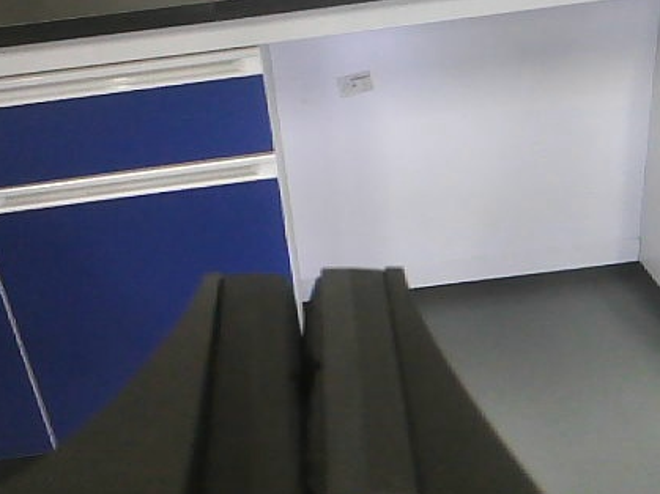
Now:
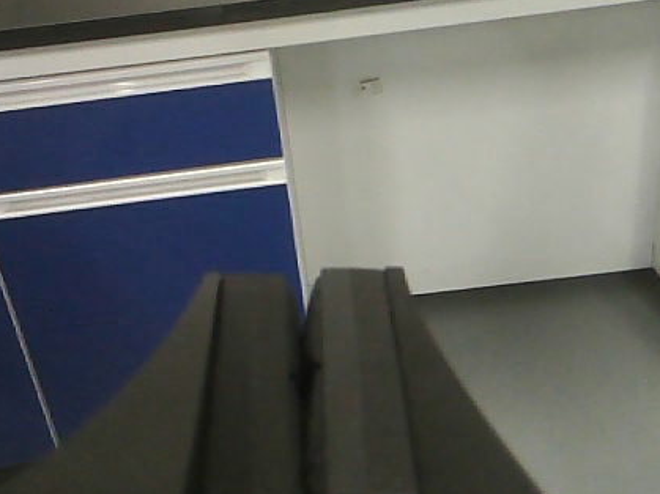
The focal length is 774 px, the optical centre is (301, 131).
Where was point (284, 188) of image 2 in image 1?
[275, 182]
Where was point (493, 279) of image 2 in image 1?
[483, 273]
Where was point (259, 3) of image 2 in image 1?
[250, 1]
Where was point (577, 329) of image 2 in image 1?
[565, 322]
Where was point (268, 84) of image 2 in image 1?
[259, 80]
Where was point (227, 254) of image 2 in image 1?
[220, 247]
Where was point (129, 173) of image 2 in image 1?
[124, 168]
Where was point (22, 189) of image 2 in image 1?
[18, 184]
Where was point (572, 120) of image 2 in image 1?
[560, 116]
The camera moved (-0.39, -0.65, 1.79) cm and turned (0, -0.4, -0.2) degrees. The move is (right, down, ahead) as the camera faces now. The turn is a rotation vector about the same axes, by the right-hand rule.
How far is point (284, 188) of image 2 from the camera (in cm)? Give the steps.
In image 1: (275, 182)
Lens distortion: small
With the camera's turn undone = (275, 182) rotated by (0, 0.4, 0.2) degrees = (280, 182)
Shift in y = 182 - 188 = -6 px, too small to triangulate
Depth by eye: about 97.8 cm
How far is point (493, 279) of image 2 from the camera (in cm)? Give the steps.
In image 1: (483, 273)
Lens distortion: small
With the camera's turn undone = (483, 273) rotated by (0, 0.4, 0.2) degrees = (488, 274)
Shift in x = 488 - 493 = -5 px, too small to triangulate
Depth by eye: about 149.5 cm
